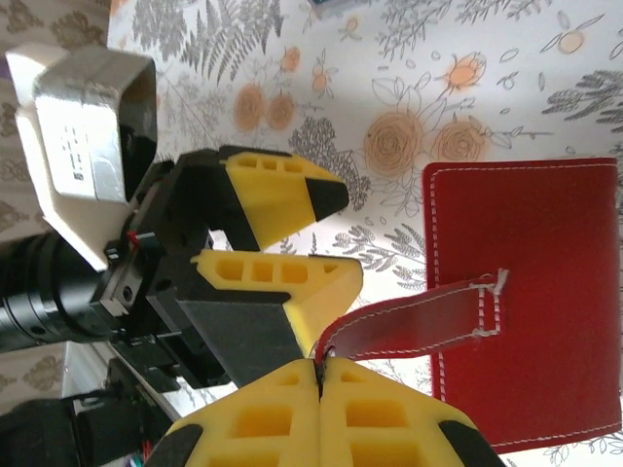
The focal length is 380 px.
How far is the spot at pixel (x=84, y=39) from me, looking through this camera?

0.570 meters.

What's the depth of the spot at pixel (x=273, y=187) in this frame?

0.194 meters.

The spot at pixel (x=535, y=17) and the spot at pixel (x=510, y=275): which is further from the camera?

The spot at pixel (x=535, y=17).

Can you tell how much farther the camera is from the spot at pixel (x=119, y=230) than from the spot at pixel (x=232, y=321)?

0.034 meters.

